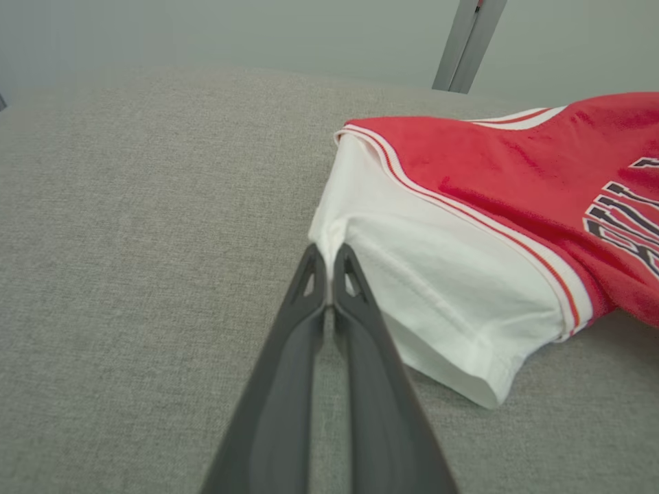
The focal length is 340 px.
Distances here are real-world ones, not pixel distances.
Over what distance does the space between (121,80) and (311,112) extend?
195mm

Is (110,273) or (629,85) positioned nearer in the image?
(110,273)

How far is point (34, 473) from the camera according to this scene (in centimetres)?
11.8

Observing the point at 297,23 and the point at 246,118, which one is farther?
the point at 297,23

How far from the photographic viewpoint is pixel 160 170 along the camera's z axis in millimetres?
221

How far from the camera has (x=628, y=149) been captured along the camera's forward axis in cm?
21.7

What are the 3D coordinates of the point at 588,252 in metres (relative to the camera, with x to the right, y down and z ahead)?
(0.126, 0.003, 0.162)

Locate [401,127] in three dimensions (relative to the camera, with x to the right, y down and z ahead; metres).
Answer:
(0.044, -0.072, 0.198)

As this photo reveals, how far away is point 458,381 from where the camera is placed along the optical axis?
146 mm

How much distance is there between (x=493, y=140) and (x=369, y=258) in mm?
140

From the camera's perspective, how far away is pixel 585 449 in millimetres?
145

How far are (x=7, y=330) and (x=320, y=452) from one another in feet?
0.50

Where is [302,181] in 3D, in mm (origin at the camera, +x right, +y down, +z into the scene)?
(-18, -45, 225)

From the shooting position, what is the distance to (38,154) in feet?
0.74

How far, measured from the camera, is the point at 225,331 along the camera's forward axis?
0.16 meters

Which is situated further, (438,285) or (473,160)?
(473,160)

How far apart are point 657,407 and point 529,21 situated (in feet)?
2.11

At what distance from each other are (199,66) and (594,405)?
0.42 meters

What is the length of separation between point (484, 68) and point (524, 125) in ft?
1.64

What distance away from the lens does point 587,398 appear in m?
0.16

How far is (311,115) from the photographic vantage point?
28.4cm

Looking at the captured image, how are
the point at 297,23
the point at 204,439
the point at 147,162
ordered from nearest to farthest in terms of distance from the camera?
the point at 204,439
the point at 147,162
the point at 297,23

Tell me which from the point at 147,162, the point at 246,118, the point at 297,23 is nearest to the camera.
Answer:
the point at 147,162
